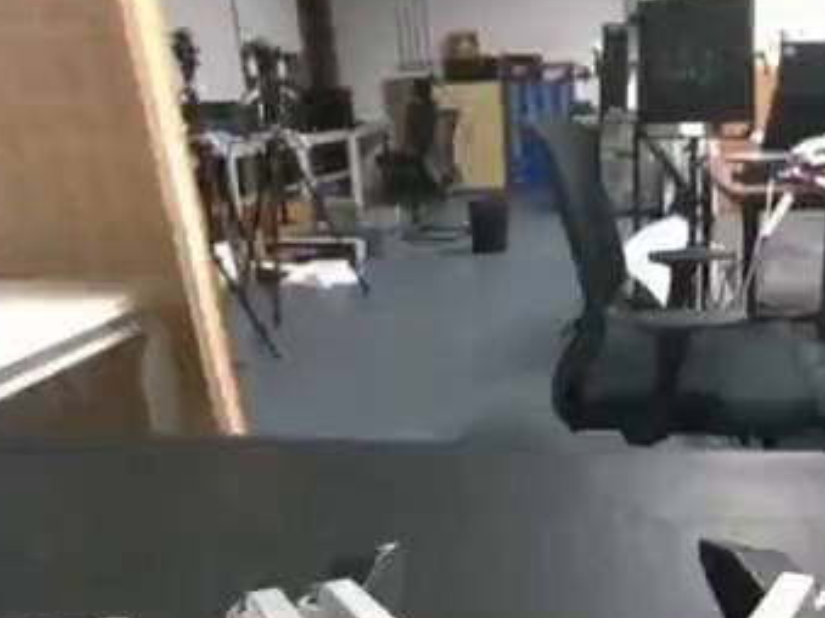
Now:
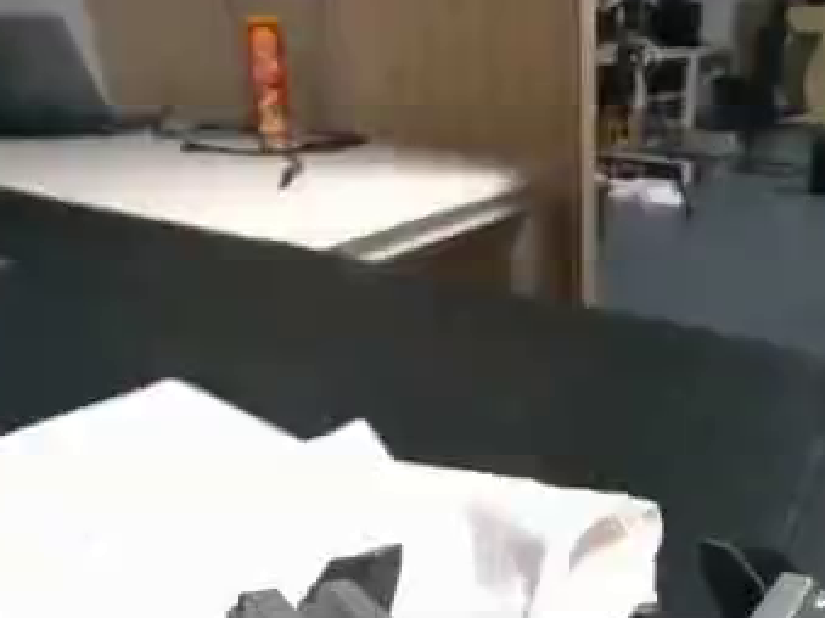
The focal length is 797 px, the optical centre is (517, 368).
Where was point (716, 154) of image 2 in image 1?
[386, 228]
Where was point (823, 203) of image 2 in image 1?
[486, 262]
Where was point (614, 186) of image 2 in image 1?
[286, 272]
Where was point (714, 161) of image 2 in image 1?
[384, 235]
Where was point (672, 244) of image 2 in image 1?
[352, 323]
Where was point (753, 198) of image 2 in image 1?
[424, 265]
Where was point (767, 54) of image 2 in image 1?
[419, 130]
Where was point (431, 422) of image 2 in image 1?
out of view
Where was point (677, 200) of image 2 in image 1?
[352, 278]
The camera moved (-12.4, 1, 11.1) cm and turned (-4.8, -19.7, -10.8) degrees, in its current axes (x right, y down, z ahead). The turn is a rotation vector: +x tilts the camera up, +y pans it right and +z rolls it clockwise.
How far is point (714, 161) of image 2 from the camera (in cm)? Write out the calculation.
Same point in image 1: (384, 235)
Lens distortion: small
Without the rotation = (384, 235) rotated by (4.8, 19.7, 10.8) degrees = (694, 167)
Shift in x = 694 - 714 = -20 px
Pixels from centre = 694 - 517 = 177 px
Depth = (focal length * move right - pixels from centre * move ahead) / shift = (797 * (-12.4) - 177 * 11.1) / (-20) = (-9882.8 - 1964.7) / (-20) = -11847.5 / (-20) = 592.4 cm
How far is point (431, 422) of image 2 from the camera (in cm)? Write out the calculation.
Same point in image 1: out of view, so can't triangulate
Estimated depth ≈ 44.5 cm
